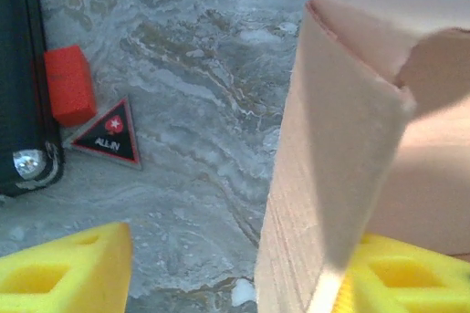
- the small red block distance along gripper axis: 19.5 cm.
- gripper tip distance to the triangular sticker: 22.2 cm.
- L/R of the small red block w.r.t. gripper: Left.
